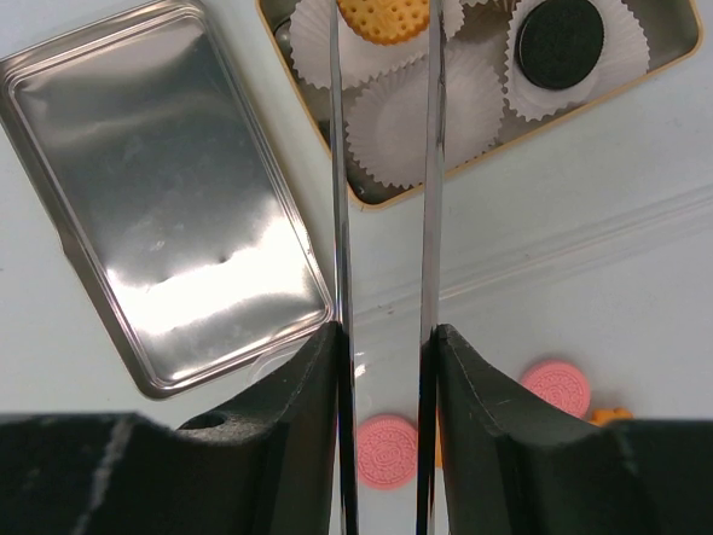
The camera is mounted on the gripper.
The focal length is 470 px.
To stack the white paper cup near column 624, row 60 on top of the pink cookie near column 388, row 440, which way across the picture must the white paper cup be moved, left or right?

left

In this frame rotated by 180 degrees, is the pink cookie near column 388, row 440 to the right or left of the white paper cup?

right

